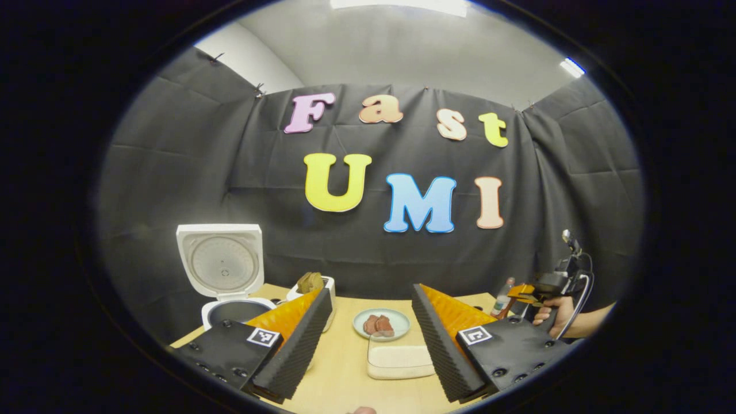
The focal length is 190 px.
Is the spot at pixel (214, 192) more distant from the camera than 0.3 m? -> yes
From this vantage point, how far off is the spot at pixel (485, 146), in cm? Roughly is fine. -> 84 cm
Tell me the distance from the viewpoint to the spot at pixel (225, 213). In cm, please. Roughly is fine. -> 87 cm
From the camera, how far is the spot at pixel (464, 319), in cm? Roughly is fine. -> 8 cm
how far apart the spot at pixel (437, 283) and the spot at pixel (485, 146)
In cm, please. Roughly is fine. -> 91 cm
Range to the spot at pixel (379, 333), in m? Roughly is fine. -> 0.49 m
